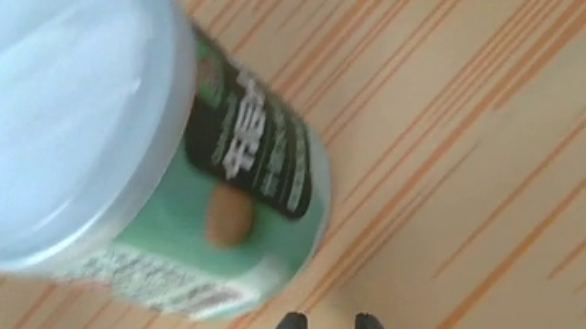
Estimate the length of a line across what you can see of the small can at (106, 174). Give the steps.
Actual span ≈ 6.1 cm
Opposite edges: (13, 272), (225, 52)
Span in the image = √((225 - 13)² + (272 - 52)²) = 306 px
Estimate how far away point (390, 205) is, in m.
0.163
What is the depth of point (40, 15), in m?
0.127
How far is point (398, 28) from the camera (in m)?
0.173
